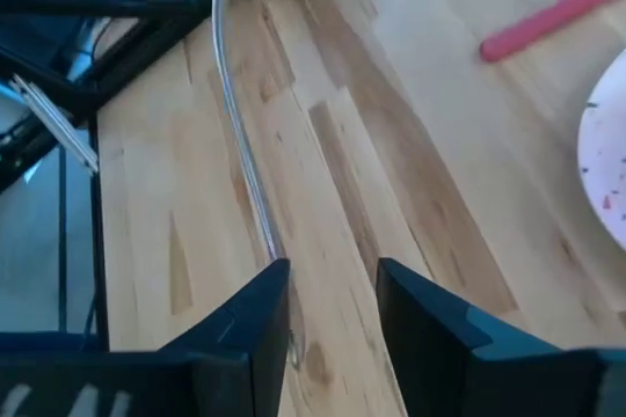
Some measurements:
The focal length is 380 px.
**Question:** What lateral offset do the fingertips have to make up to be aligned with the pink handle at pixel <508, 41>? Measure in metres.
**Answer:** Right 0.16 m.

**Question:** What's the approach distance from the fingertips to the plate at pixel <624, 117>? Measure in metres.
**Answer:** 0.15 m.

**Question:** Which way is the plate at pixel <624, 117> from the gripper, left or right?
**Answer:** Right.

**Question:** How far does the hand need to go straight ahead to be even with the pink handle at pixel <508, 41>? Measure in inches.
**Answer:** 9 in.

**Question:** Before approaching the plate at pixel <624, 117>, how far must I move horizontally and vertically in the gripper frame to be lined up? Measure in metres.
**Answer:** Right 0.20 m / up 0.03 m.

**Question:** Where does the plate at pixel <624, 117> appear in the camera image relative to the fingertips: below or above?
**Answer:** Above.

